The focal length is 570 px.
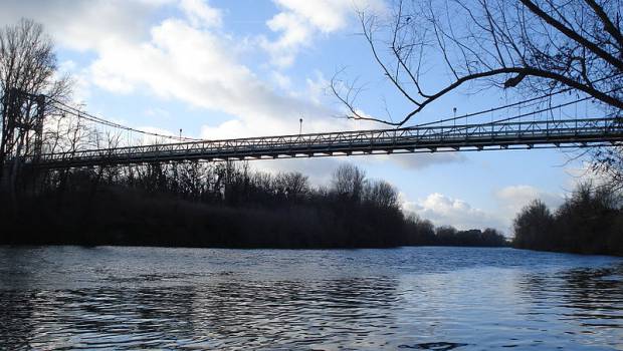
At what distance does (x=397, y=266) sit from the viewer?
125 feet

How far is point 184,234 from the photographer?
2299 inches

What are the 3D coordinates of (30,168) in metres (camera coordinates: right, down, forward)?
(-21.77, -0.51, 44.06)

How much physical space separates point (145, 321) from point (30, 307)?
3.20 meters

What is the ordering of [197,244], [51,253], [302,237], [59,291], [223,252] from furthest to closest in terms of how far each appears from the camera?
[302,237], [197,244], [223,252], [51,253], [59,291]

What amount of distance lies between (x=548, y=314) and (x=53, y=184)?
47.9m

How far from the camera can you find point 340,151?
54.6 metres

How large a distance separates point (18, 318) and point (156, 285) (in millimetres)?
8330

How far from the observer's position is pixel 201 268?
2841cm

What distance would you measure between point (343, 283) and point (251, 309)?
9.39 meters

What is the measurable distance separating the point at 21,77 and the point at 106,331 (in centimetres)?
3473

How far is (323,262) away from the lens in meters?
39.8

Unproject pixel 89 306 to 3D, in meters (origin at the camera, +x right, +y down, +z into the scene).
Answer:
(-5.01, 2.97, 12.87)

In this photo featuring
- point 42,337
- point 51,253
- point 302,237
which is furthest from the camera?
point 302,237

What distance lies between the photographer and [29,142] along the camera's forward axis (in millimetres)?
40250

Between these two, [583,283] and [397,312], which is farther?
[583,283]

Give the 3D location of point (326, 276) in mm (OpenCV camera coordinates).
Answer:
(668, 4632, 26078)

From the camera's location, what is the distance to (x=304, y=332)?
32.7 ft

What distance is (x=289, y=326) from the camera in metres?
10.7

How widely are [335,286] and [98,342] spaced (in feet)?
41.7

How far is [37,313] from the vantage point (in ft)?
37.6

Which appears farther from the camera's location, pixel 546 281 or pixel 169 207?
pixel 169 207

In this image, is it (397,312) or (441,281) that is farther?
(441,281)
